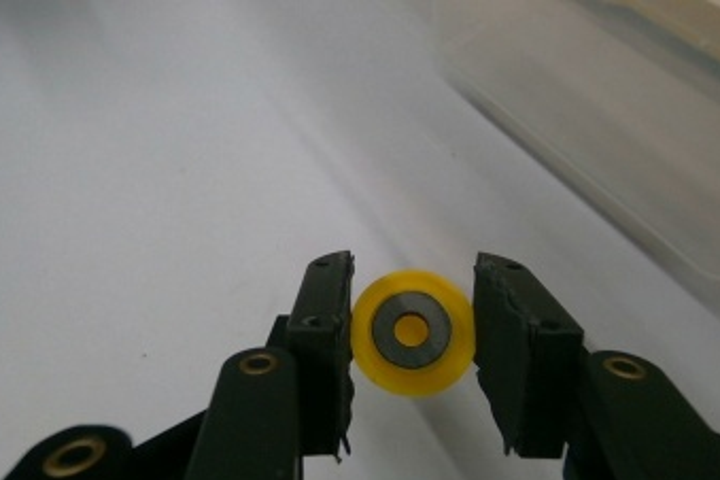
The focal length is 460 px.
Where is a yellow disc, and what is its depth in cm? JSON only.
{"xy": [421, 381], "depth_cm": 8.5}
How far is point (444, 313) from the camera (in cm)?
8.8
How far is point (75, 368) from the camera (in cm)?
15.1
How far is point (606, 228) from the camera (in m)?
0.15
